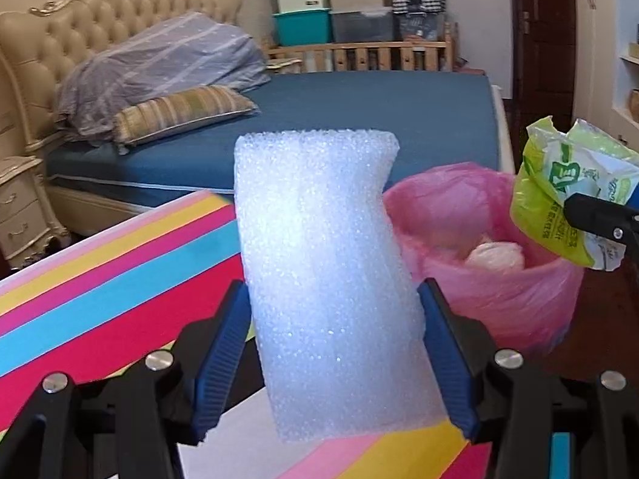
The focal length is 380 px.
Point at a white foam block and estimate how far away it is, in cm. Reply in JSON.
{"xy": [339, 321], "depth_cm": 10.4}
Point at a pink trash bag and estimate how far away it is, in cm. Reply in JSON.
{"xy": [441, 211], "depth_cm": 47.7}
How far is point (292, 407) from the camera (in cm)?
9.7
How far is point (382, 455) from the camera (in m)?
0.179
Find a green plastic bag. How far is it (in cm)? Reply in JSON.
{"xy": [582, 159], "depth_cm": 15.6}
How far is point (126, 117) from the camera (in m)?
1.249
